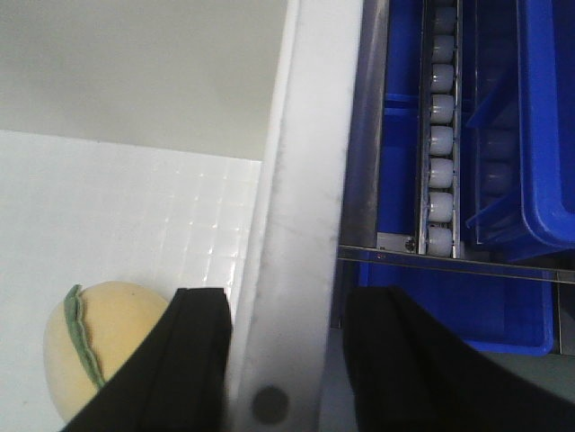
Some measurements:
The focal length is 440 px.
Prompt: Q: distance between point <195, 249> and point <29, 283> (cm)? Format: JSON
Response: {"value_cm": 12.1}

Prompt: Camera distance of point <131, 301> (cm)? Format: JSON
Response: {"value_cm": 26.4}

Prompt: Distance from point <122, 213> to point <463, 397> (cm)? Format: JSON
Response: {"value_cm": 30.4}

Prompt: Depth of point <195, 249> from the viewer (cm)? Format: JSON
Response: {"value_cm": 32.0}

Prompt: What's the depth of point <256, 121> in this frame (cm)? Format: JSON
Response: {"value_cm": 28.5}

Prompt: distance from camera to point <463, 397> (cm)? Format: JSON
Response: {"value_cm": 6.5}

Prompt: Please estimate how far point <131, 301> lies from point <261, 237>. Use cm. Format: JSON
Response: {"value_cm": 19.6}

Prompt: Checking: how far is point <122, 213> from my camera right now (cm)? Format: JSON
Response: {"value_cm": 33.0}

